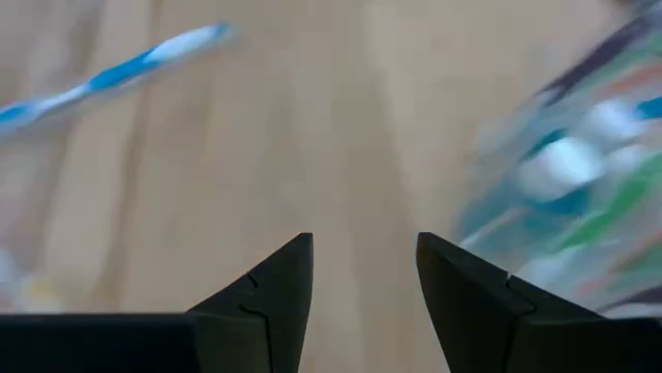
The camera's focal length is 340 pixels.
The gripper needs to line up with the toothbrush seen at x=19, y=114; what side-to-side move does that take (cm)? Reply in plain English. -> The side offset from the fingertips to the toothbrush seen at x=19, y=114 works out to 23.6 cm left.
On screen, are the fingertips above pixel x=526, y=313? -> Yes.
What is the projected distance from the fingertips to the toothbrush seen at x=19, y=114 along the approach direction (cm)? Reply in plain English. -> Moving straight along its axis, the tool tip reaches the level of the toothbrush seen at x=19, y=114 after 14.6 cm.
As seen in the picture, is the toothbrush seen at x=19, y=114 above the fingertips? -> Yes.
